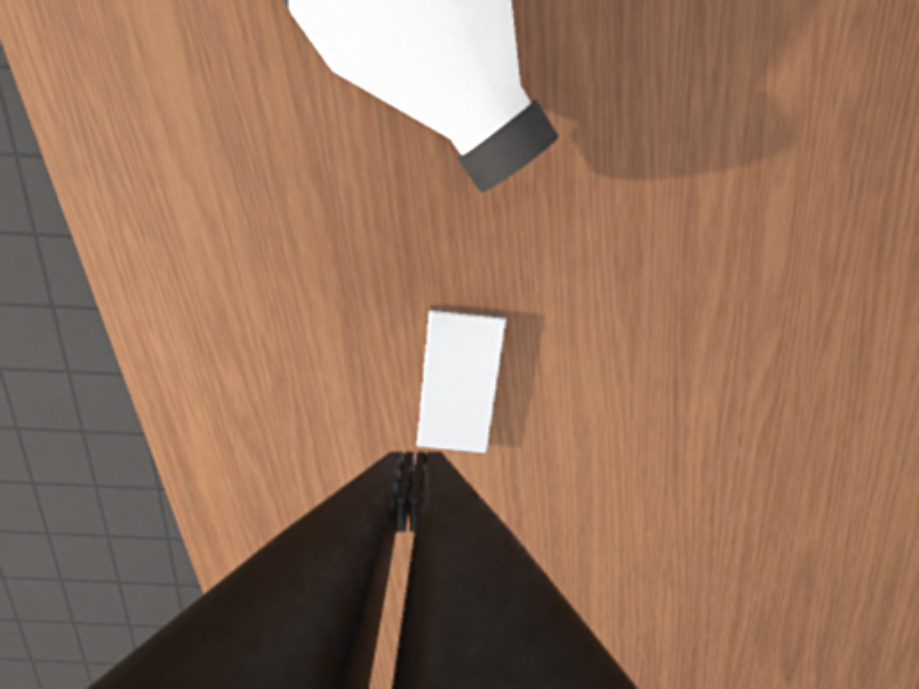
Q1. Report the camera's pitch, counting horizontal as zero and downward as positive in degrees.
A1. 69

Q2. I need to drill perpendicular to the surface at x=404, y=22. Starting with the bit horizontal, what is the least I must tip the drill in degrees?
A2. 61

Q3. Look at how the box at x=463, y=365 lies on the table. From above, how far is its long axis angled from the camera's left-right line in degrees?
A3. 84

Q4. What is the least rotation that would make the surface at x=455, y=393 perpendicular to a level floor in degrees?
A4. 90

